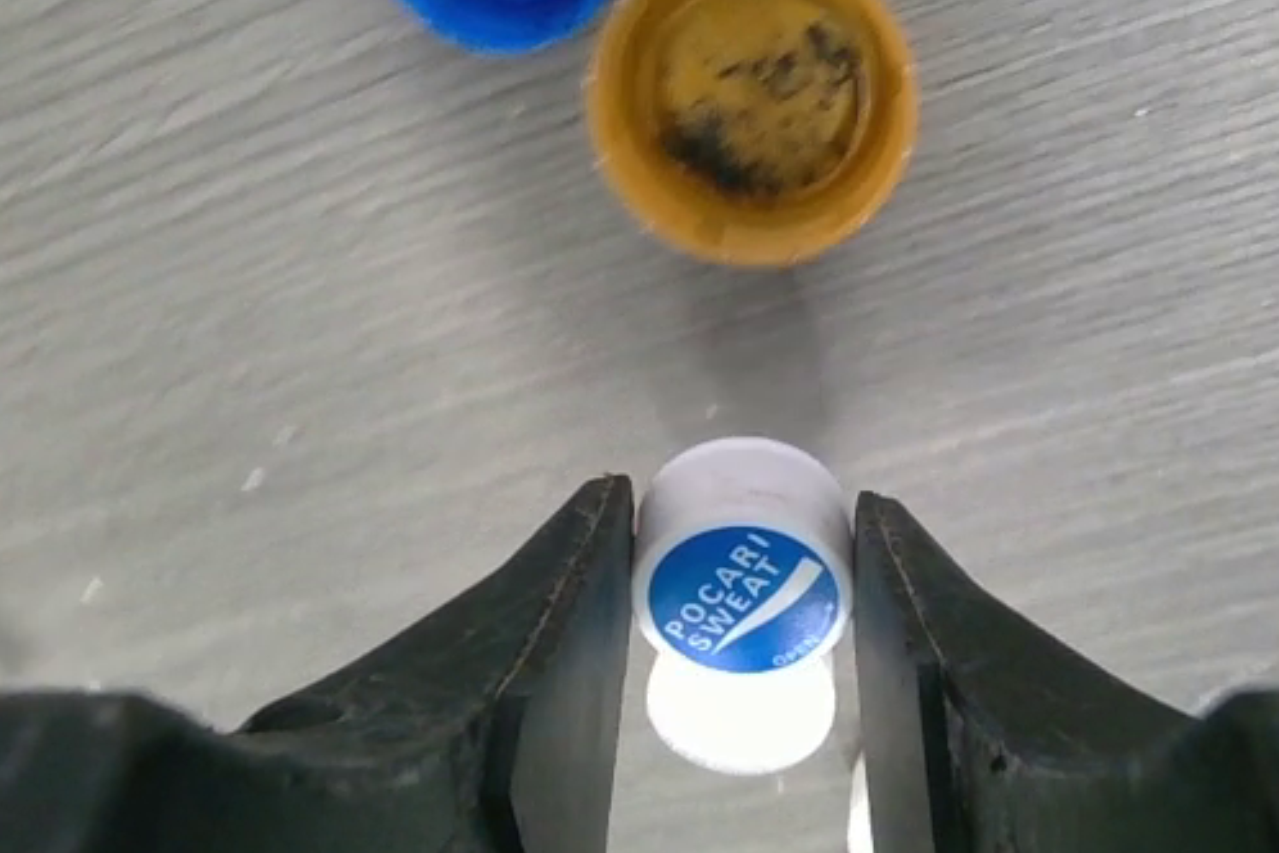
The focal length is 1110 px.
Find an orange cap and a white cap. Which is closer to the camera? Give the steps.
Orange cap: pixel (753, 73), depth ≈ 14.5 cm
White cap: pixel (746, 723), depth ≈ 18.2 cm
Depths: 14.5 < 18.2
Closer: orange cap
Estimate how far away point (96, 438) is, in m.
0.182
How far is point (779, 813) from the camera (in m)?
0.219
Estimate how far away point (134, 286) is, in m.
0.168
